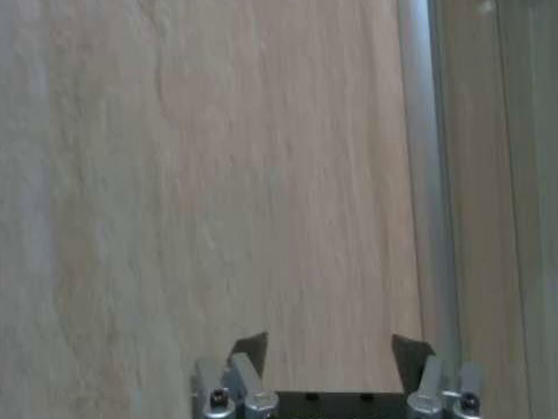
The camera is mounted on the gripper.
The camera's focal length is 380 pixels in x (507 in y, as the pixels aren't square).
* **point (382, 65)/point (165, 233) closer to camera:** point (165, 233)
* **viewer distance to point (364, 258):** 405 millimeters
* **point (151, 388) depth (from camera):** 240 millimeters
